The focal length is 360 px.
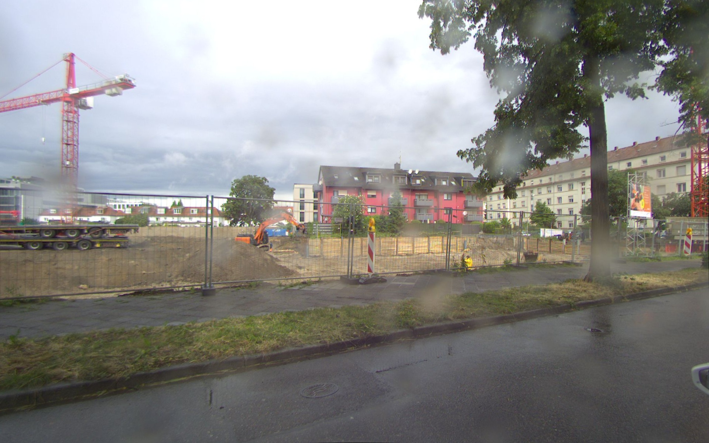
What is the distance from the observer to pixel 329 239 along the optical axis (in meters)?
47.5

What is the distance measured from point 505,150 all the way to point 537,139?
785mm

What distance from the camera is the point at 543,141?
8.96 m

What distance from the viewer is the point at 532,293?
788cm

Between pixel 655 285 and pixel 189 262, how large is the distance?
27.6 m

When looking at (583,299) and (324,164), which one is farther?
(324,164)

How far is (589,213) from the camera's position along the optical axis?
31.5 ft

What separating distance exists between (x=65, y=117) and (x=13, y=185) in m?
88.5

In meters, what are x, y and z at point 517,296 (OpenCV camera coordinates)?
(3.33, 1.44, 7.57)

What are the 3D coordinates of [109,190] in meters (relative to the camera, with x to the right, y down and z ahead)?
(-4.65, -0.61, 6.81)

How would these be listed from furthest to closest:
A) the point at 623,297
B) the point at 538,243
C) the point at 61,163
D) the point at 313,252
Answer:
1. the point at 61,163
2. the point at 538,243
3. the point at 313,252
4. the point at 623,297

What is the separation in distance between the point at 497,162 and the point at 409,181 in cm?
6323

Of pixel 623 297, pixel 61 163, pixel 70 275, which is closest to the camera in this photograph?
pixel 623 297

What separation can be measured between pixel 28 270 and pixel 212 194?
80.9ft

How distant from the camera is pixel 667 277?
35.0 ft

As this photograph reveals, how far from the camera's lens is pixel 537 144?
30.1 ft

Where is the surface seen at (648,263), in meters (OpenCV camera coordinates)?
(11.83, 1.52, 14.77)

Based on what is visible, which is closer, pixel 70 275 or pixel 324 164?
pixel 70 275

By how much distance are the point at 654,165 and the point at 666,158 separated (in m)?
2.27

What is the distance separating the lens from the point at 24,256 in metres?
24.1

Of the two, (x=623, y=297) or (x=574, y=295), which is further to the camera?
(x=623, y=297)

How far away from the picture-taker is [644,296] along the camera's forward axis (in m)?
8.66

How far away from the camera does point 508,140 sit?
9381 millimetres
